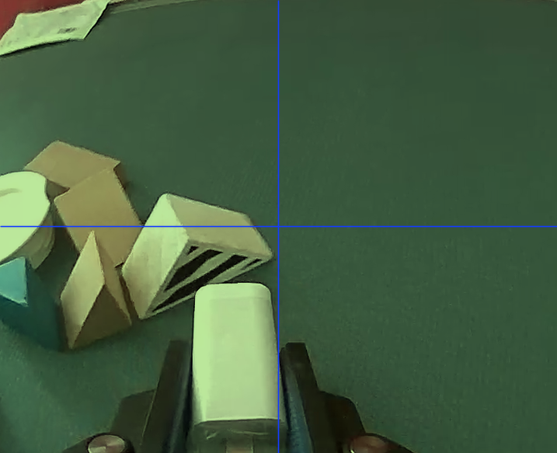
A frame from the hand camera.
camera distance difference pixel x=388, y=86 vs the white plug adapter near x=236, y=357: 16.7 cm.
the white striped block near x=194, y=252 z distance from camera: 16.7 cm.
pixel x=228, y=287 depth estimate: 12.1 cm.
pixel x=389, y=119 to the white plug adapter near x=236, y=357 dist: 18.0 cm.
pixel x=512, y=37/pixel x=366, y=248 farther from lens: Pixel x=512, y=37.
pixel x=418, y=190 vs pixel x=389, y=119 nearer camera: Pixel x=418, y=190.
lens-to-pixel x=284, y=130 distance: 25.2 cm.
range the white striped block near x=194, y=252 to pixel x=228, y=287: 4.9 cm.
